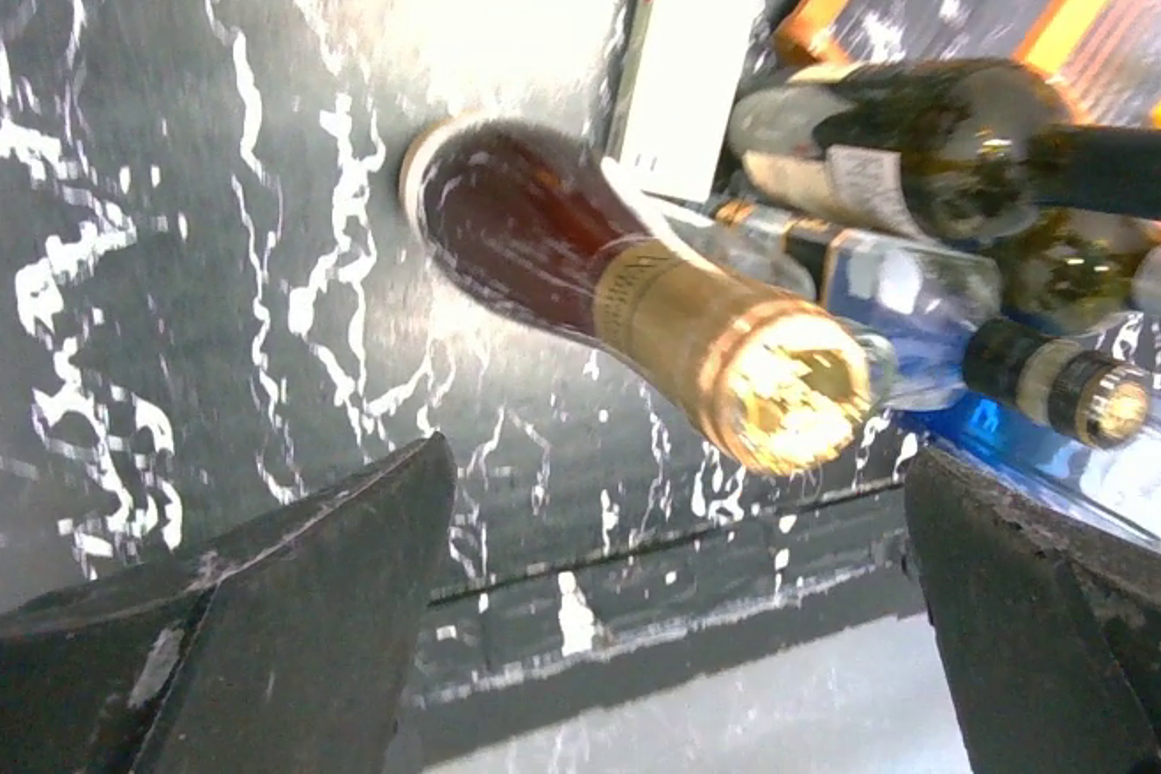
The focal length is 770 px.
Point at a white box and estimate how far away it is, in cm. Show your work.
Pixel: (697, 6)
Edges: (625, 63), (734, 93)
Size in the image = sqrt((734 - 625)^2 + (93 - 63)^2) = 113 px
Real size ≈ 6.0 cm
Depth = focal length * real size / size in the image = 770 * 6.0 / 113 = 40.9 cm
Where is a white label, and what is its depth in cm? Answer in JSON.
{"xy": [863, 168], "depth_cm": 31.2}
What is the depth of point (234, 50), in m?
0.342
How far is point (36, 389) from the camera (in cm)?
35.0
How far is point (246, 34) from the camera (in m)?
0.342
